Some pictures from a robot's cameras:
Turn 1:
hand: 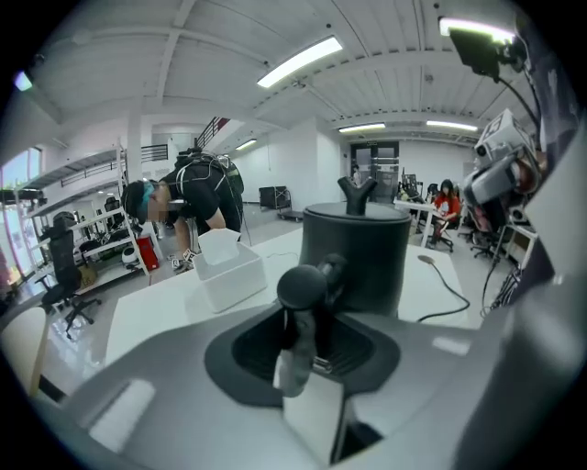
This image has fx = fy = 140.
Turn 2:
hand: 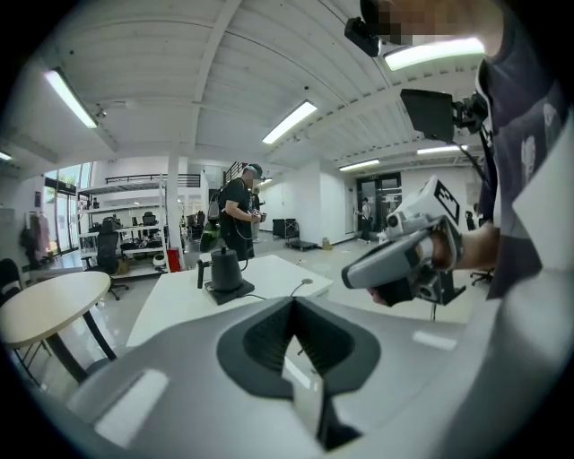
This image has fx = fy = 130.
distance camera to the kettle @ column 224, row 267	0.48 m
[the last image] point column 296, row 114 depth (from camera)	1.48 m
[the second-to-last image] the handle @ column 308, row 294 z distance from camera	0.08 m
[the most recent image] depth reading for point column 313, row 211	4.09 m
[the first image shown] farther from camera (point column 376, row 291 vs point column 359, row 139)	point column 359, row 139
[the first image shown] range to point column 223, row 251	0.26 m
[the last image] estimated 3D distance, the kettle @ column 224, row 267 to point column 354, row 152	4.24 m
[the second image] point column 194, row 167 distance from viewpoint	6.40 m
